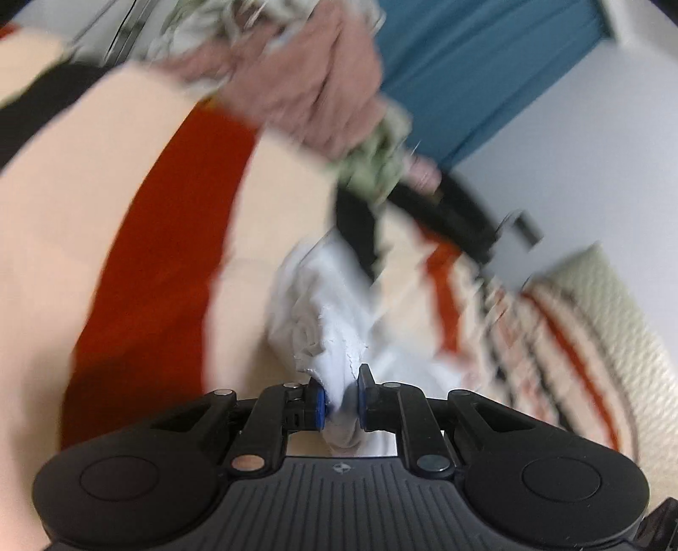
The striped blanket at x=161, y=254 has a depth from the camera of 20 cm.
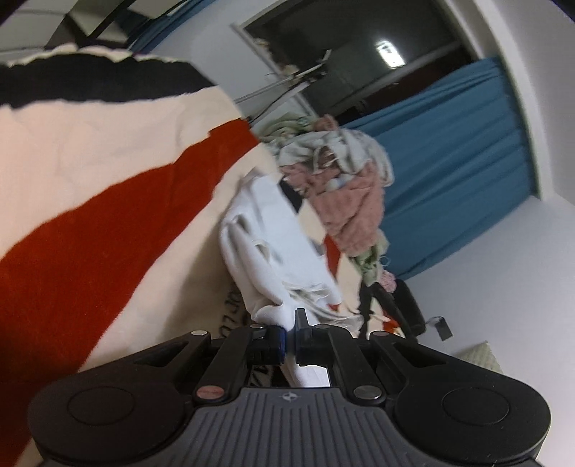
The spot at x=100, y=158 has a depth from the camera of 19 cm.
